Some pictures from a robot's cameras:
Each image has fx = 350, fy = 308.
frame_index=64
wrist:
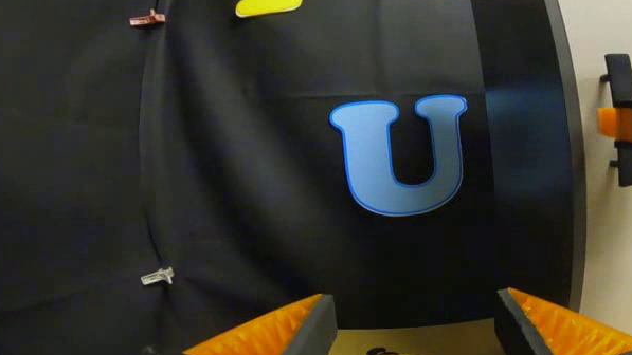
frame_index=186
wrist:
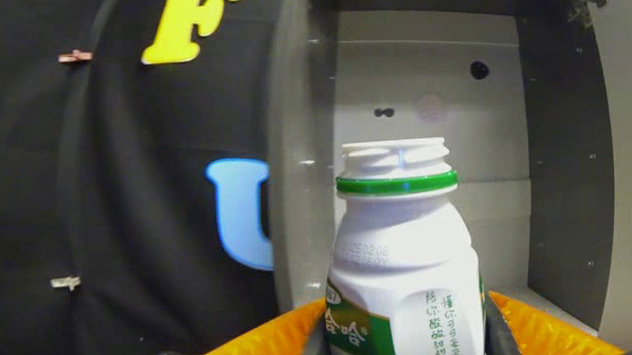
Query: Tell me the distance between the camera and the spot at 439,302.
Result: 9.5 centimeters
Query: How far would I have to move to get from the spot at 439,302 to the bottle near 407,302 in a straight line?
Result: 1.1 centimeters
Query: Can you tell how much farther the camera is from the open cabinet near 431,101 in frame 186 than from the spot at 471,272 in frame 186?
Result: 47.0 centimeters
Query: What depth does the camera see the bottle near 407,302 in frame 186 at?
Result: 9.4 centimeters
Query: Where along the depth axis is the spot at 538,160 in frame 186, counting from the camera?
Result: 49.3 centimeters
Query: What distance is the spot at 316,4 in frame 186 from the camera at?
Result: 40.3 centimeters
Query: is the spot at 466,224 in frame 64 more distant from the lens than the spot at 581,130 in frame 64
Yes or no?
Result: yes
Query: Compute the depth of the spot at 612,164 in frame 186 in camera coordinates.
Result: 26.9 centimeters
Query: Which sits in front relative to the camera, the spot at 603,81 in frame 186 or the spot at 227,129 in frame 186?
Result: the spot at 603,81 in frame 186
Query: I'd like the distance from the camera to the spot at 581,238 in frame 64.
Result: 27.2 centimeters
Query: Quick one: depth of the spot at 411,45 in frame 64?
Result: 74.6 centimeters
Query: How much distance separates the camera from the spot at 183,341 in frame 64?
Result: 87.1 centimeters
